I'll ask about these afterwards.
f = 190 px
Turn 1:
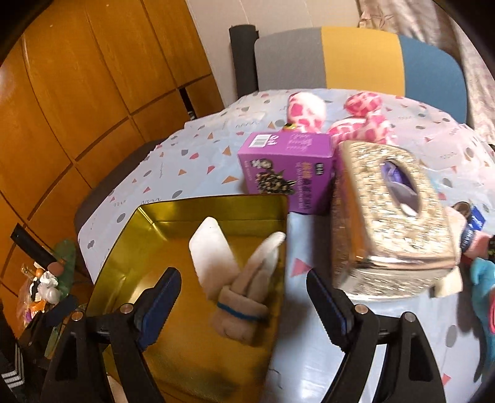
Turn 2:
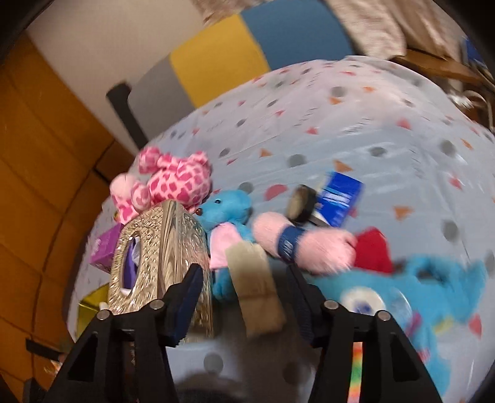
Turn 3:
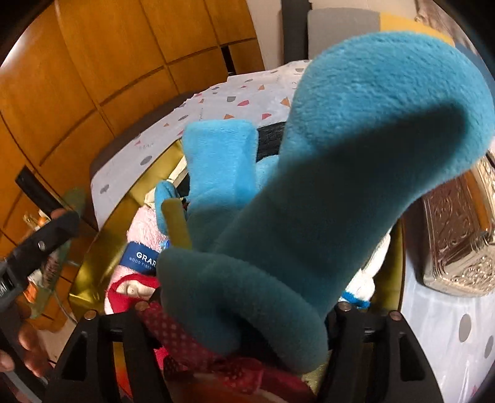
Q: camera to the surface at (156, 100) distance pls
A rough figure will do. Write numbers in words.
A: Twenty-eight inches.
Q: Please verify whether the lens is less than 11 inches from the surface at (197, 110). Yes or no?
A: No.
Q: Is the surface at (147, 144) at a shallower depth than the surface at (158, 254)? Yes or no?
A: No.
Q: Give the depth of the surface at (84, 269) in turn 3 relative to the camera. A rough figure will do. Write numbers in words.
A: Six inches.
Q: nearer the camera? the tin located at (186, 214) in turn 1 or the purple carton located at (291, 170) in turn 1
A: The purple carton.
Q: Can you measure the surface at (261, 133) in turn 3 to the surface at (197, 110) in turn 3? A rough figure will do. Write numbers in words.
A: Fourteen inches.
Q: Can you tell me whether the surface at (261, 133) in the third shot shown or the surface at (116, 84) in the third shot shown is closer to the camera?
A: The surface at (261, 133) in the third shot shown.
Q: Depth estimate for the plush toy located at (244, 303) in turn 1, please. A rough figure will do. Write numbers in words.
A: Seven inches.
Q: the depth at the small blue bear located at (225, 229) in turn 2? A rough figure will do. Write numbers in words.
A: Nine inches.
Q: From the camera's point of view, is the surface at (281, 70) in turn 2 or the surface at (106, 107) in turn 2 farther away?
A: The surface at (106, 107) in turn 2.
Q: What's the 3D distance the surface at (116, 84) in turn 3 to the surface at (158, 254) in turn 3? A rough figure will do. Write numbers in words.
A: Thirty-three inches.
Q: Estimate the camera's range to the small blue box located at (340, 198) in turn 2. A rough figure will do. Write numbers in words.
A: Eight inches.
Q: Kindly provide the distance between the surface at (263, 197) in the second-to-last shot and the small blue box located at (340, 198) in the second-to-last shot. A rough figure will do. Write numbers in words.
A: Five inches.
